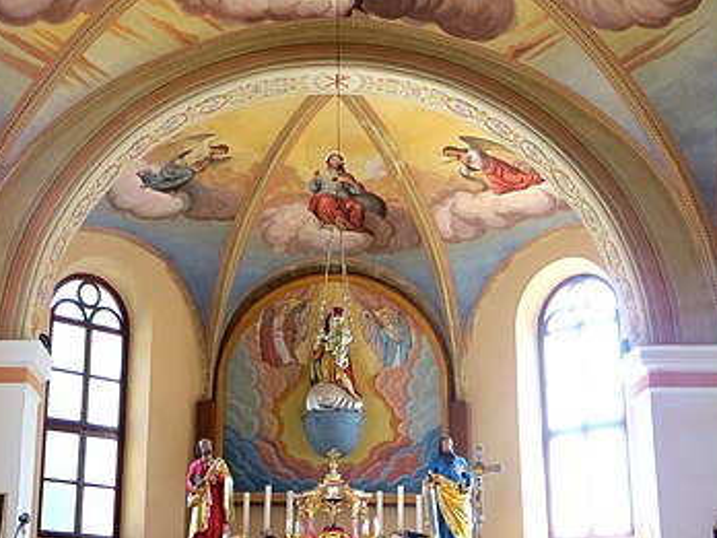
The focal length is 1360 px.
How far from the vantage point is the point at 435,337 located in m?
15.8

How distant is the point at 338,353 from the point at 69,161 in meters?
3.12

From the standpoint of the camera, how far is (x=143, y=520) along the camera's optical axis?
1446 centimetres

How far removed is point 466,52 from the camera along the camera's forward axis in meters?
12.8

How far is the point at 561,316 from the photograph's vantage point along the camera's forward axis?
15390mm

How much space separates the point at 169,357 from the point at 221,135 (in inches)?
106

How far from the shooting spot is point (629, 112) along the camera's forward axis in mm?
12293

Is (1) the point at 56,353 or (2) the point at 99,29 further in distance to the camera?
(1) the point at 56,353

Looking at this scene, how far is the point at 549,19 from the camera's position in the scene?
12.0m

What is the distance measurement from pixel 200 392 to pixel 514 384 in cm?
355

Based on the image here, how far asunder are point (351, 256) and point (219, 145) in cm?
235

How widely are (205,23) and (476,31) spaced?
2.49m

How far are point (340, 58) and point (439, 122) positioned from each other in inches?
73.9

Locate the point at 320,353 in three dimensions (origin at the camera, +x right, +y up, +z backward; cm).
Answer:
(-38, -85, -1359)

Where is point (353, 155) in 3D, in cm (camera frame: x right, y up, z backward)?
(-6, 126, -1510)

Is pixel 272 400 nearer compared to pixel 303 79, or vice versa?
pixel 303 79

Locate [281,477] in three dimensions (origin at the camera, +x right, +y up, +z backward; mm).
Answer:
(-873, -2352, -15306)

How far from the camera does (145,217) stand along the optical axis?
15046 mm

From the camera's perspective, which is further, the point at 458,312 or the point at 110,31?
the point at 458,312

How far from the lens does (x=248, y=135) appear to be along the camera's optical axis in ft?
47.7

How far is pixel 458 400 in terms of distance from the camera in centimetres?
1544
